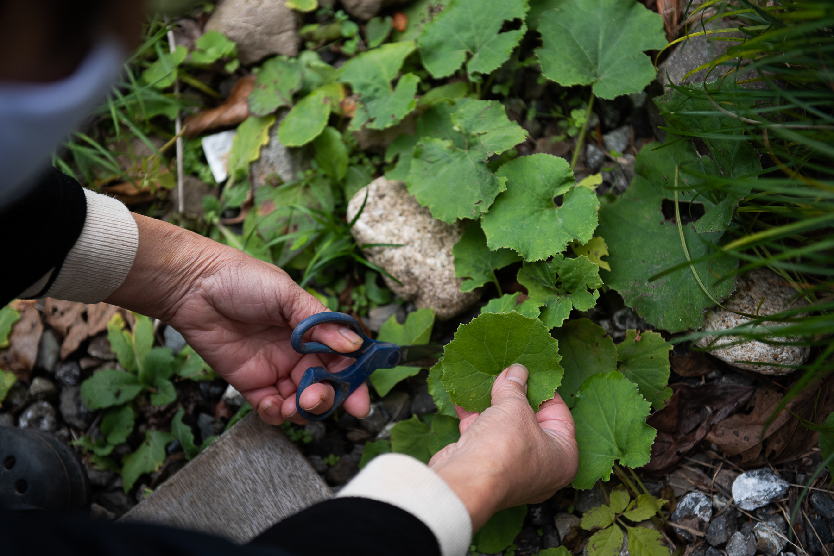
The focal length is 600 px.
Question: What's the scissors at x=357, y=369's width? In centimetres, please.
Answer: It's about 6.6 centimetres across.

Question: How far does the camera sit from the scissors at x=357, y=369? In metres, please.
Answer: Estimated at 0.491 metres.

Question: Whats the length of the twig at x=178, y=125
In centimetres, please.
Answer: It's 23.3 centimetres long.

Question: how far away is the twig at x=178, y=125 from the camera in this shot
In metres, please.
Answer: It's about 0.715 metres away.

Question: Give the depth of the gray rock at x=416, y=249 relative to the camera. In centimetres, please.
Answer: About 56.4 centimetres from the camera.

